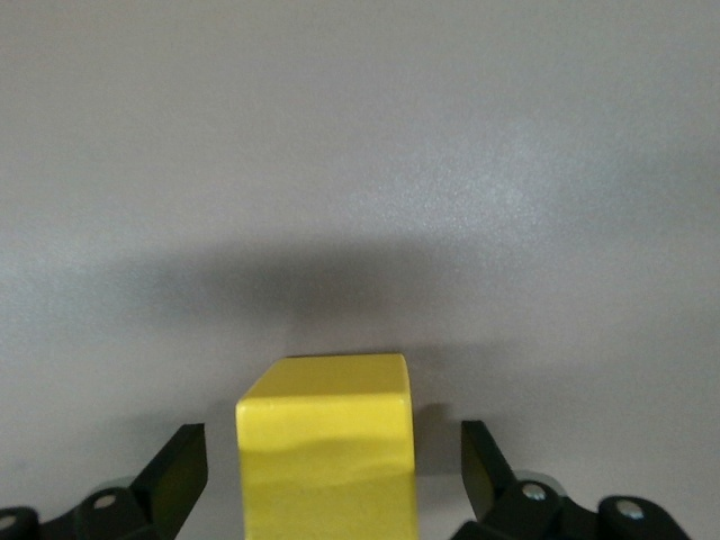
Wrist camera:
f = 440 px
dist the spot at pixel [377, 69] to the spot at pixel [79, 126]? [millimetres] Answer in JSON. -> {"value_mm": 114}
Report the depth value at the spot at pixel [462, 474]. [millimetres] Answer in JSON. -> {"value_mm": 146}
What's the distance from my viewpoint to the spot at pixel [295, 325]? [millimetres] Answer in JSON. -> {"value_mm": 164}
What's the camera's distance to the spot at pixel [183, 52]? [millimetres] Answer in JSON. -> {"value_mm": 160}
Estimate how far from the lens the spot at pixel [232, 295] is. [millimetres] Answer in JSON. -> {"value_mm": 164}
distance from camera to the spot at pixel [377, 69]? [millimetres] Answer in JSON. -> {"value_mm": 156}
